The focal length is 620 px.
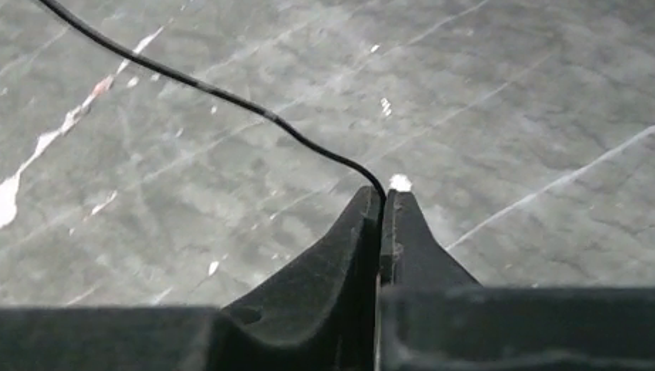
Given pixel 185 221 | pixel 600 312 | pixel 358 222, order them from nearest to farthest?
pixel 600 312 → pixel 358 222 → pixel 185 221

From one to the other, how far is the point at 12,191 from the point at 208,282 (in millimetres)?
85

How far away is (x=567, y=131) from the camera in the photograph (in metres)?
0.205

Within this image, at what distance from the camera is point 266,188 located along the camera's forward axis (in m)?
0.221

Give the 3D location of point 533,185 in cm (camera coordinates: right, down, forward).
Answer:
(7.0, 0.0, 20.2)

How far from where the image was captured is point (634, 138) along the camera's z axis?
0.655 ft

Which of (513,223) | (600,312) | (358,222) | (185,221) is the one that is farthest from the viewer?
(185,221)

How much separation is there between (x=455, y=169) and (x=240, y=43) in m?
0.098

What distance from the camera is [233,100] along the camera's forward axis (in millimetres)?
235

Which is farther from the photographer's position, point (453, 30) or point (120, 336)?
point (453, 30)

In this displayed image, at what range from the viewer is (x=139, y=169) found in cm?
23.4

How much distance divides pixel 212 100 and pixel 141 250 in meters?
0.059

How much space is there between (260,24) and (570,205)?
13.5 centimetres

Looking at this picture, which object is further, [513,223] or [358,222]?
[513,223]

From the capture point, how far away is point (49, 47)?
10.18 inches

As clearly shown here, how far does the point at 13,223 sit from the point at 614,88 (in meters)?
0.220

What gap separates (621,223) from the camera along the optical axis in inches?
7.58

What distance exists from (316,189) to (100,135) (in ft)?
0.282

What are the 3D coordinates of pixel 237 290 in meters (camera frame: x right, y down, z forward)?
(-0.029, 0.034, 0.212)

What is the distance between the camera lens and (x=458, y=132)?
0.213 meters

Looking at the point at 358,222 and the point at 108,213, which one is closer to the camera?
the point at 358,222

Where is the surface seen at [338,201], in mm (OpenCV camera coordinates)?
(4, 5, 215)

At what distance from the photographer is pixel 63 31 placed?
0.852 ft
